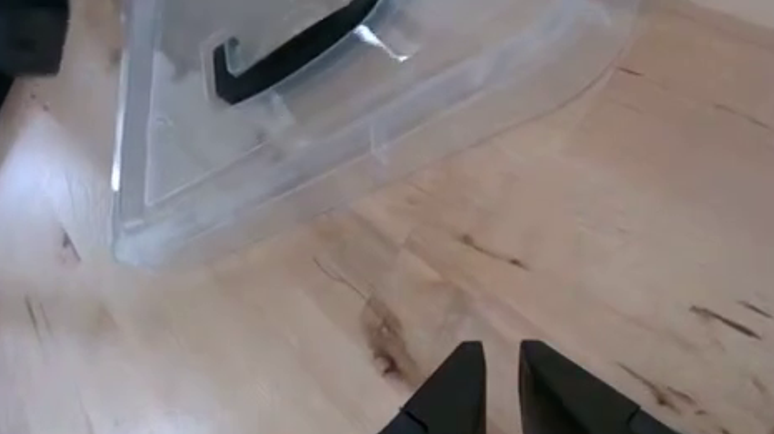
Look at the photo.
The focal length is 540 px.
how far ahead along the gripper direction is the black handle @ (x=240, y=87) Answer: 16.7 centimetres ahead.
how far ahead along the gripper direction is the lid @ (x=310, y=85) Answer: 14.4 centimetres ahead.
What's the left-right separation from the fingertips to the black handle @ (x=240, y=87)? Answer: 10.9 centimetres left or so.
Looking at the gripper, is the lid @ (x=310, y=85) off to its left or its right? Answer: Confirmed: left.
